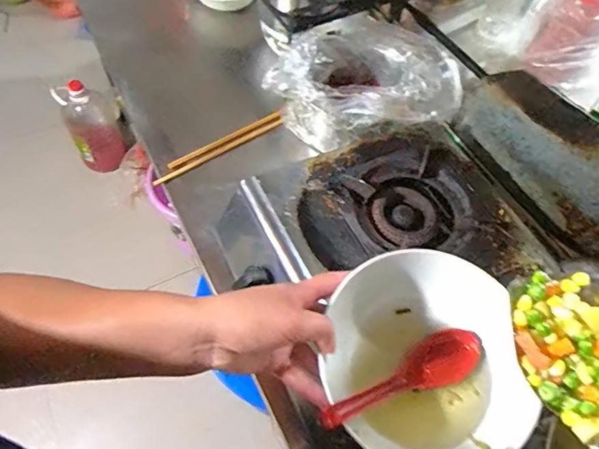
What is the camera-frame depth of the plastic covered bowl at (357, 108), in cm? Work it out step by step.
Opposite edges: (281, 113), (459, 67)
Actual size across the line of sight ≈ 29.4 cm
Size in the image = √((459 − 281)² + (113 − 67)²) = 184 px
Focal length ≈ 470 px
Depth = focal length × actual size / size in the image = 470 × 29.4 / 184 = 75.1 cm
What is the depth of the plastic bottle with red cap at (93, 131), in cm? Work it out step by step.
Opposite edges: (74, 78), (115, 170)
Actual size across the line of sight ≈ 33.8 cm
Size in the image = √((115 − 74)² + (170 − 78)²) = 101 px
Depth = focal length × actual size / size in the image = 470 × 33.8 / 101 = 157.3 cm
